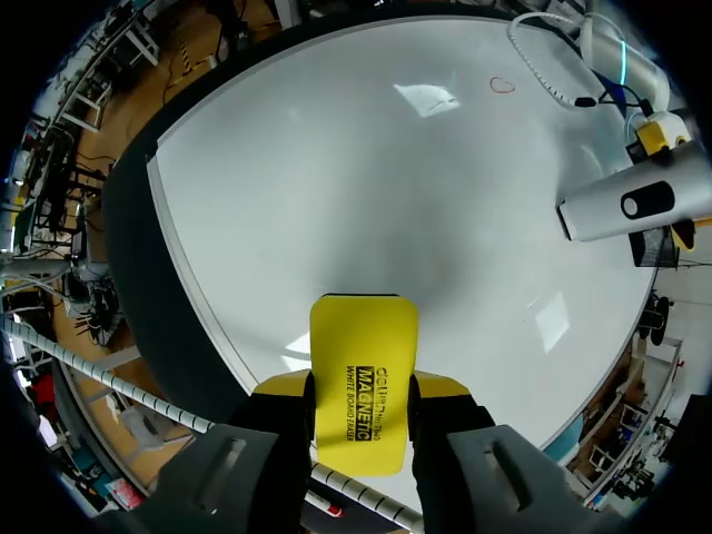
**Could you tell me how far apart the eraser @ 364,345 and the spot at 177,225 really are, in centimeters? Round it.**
20 cm

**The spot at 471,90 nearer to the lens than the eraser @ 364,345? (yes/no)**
No

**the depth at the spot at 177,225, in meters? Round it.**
0.16 m

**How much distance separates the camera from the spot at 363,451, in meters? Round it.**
0.09 m

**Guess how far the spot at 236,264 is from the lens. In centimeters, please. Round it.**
16 cm

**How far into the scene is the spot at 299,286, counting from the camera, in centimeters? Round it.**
17 cm

